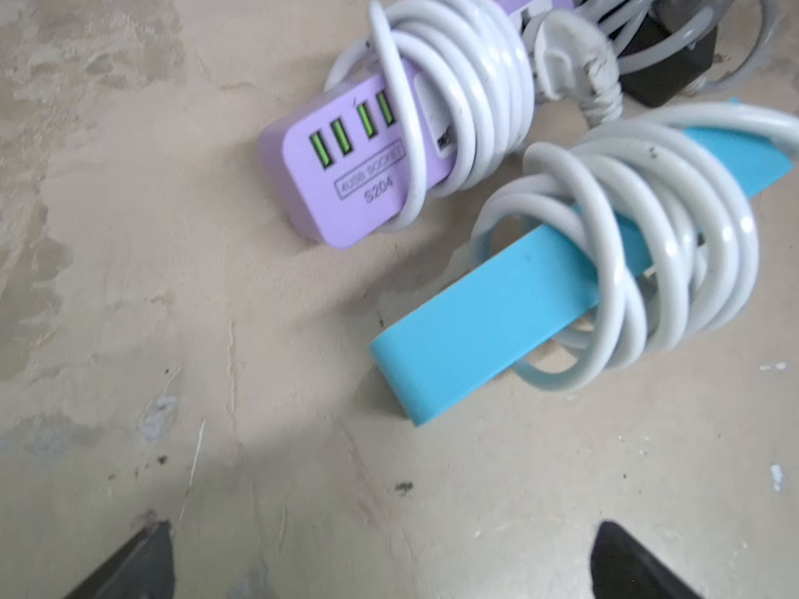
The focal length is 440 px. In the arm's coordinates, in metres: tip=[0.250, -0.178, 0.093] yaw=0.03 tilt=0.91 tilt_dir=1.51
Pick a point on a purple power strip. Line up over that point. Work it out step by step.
Purple power strip: pixel (341, 194)
Spot straight below the gripper: (361, 529)
Offset right in the picture ≈ -0.013 m
Offset up in the picture ≈ 0.106 m
Picture right, in the arm's axes = (cos(yaw), sin(yaw)) = (cos(0.03), sin(0.03)) = (1.000, 0.030)
Picture up, in the arm's axes = (-sin(yaw), cos(yaw)) = (-0.030, 1.000)
Move = offset right × picture right + offset up × picture up = -0.013 × (1.000, 0.030) + 0.106 × (-0.030, 1.000) = (-0.016, 0.106) m
Target = tip + move = (0.250, -0.178) + (-0.016, 0.106) = (0.234, -0.072) m
Distance to move = √((-0.016)² + 0.106²) = 0.107 m
Already lined up (within 0.02 m)? 0.107 ≥ 0.02, so no
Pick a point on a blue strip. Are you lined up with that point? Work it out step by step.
Blue strip: pixel (502, 310)
Spot straight below the gripper: (361, 529)
Offset right in the picture ≈ 0.041 m
Offset up in the picture ≈ 0.061 m
Picture right, in the arm's axes = (cos(yaw), sin(yaw)) = (cos(0.03), sin(0.03)) = (1.000, 0.030)
Picture up, in the arm's axes = (-sin(yaw), cos(yaw)) = (-0.030, 1.000)
Move = offset right × picture right + offset up × picture up = 0.041 × (1.000, 0.030) + 0.061 × (-0.030, 1.000) = (0.039, 0.062) m
Target = tip + move = (0.250, -0.178) + (0.039, 0.062) = (0.289, -0.116) m
Distance to move = √(0.039² + 0.062²) = 0.073 m
Lined up (within 0.02 m)? 0.073 ≥ 0.02, so no
